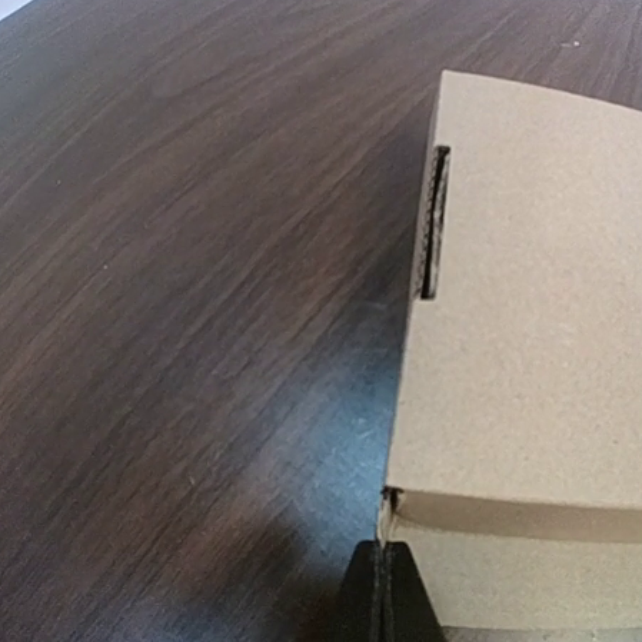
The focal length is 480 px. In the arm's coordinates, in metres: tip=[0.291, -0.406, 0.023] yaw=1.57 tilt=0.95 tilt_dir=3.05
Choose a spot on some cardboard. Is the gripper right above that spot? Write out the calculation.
Cardboard: pixel (611, 385)
Where the gripper would land: (374, 562)
Error right in the image: about 0.048 m
Error up in the image: about 0.034 m
Image right, in the arm's axes = (cos(yaw), sin(yaw)) = (cos(1.57), sin(1.57)) = (0.001, 1.000)
Image up, in the arm's axes = (-sin(yaw), cos(yaw)) = (-1.000, 0.001)
Move = error right * image right + error up * image up = 0.048 * (0.001, 1.000) + 0.034 * (-1.000, 0.001) = (-0.034, 0.048) m
Goal = tip + move = (0.291, -0.406) + (-0.034, 0.048) = (0.257, -0.358) m
Distance to move = sqrt((-0.034)^2 + 0.048^2) = 0.059 m
Lined up (within 0.02 m)? 0.059 >= 0.02, so no
